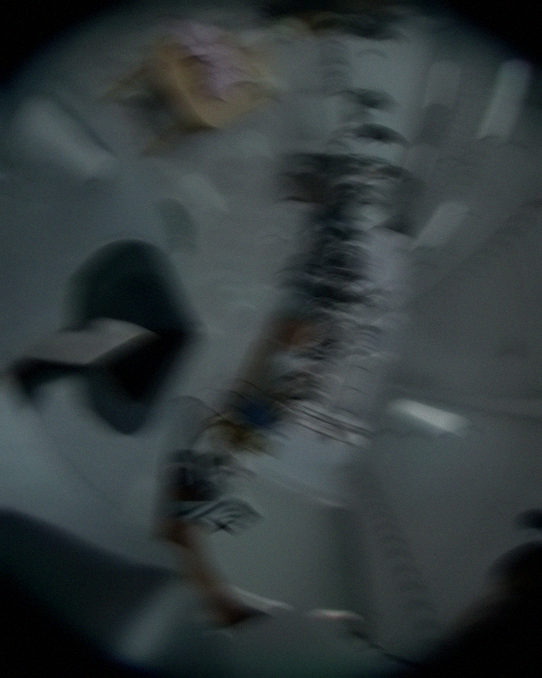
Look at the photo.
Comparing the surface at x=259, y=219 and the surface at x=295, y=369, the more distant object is the surface at x=295, y=369.
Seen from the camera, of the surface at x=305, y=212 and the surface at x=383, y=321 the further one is the surface at x=383, y=321.
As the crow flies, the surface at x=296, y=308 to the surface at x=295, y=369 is 2.1 m.
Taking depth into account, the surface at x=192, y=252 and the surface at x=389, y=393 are 4.0 m apart.
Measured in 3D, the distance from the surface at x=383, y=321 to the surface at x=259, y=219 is 4.8 m.
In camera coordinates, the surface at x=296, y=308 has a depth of 4.0 m.
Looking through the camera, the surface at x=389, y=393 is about 2.8 m away.
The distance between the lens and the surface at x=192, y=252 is 1.1 m.
